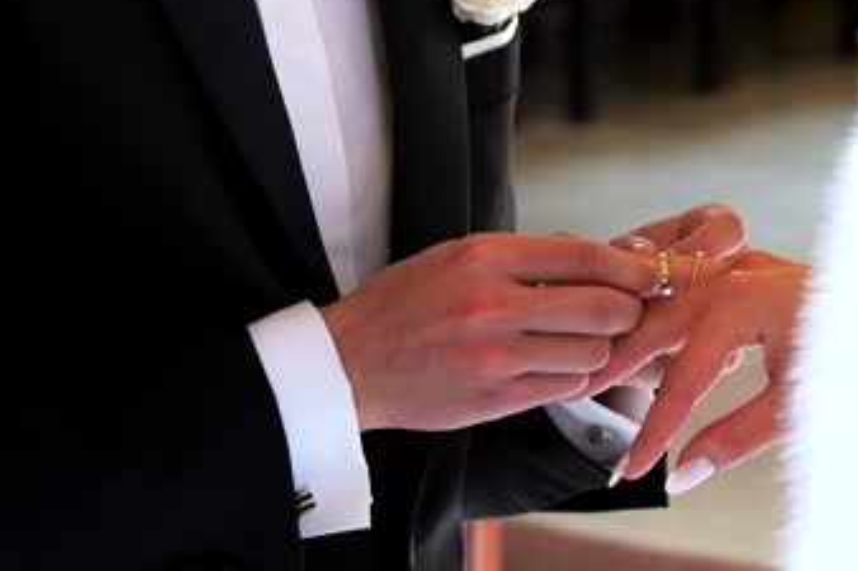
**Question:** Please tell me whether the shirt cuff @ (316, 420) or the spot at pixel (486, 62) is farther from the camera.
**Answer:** the spot at pixel (486, 62)

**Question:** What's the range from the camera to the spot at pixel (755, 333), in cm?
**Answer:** around 124.9 cm

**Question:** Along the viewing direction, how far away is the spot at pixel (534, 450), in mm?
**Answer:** around 1460 mm

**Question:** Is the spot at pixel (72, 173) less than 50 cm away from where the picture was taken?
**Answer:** no

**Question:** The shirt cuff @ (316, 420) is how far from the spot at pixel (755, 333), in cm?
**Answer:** around 19.9 cm

